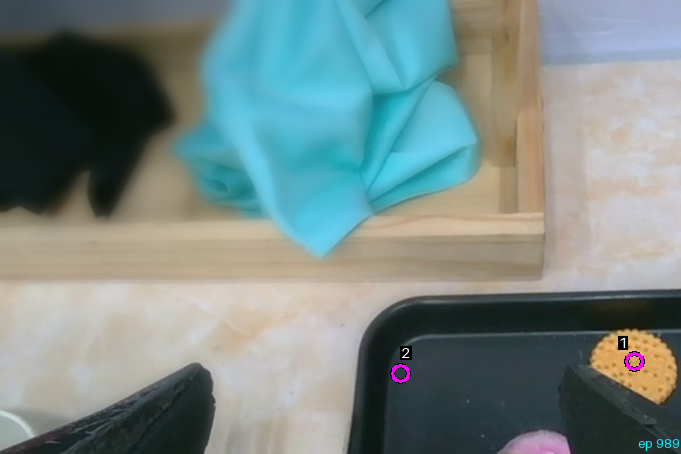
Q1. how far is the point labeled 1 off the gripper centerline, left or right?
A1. 0.134 metres right

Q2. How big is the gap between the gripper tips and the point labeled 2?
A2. 0.214 metres

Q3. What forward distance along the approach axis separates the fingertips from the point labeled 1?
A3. 0.104 metres

